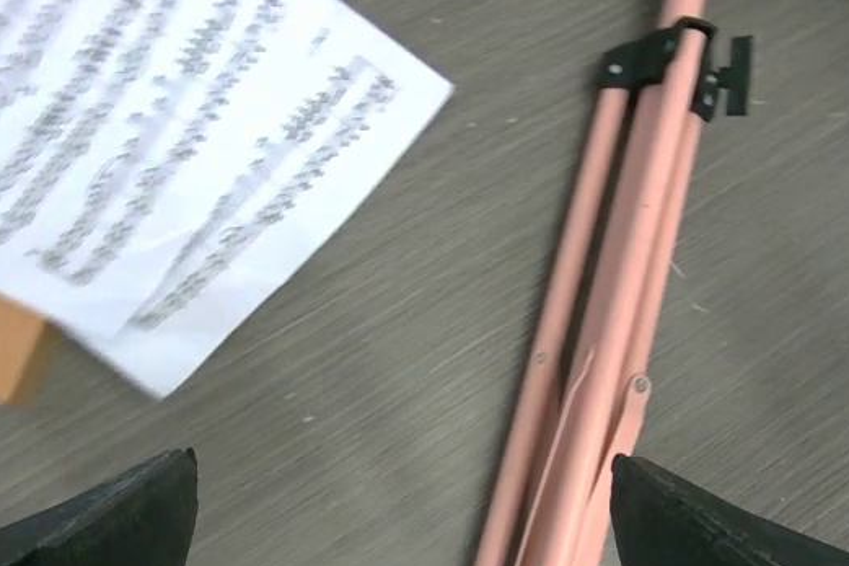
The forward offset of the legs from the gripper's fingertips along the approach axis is 4.1 inches.
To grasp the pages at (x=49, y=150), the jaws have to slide left.
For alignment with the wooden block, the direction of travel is left.
